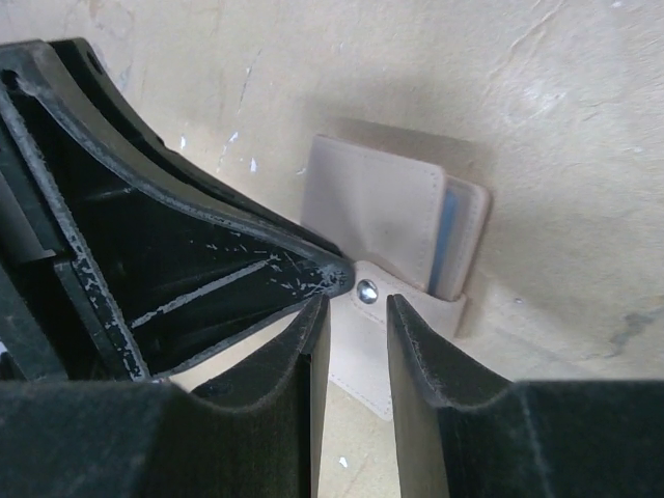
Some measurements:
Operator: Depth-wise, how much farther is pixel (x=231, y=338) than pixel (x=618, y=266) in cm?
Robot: Approx. 2.6 centimetres.
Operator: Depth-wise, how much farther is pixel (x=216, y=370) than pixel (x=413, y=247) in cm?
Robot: Approx. 14.8 centimetres.
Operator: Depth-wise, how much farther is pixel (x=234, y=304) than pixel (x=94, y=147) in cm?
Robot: Approx. 4.3 centimetres.
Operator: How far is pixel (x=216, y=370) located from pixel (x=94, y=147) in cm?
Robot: Approx. 23.0 centimetres.
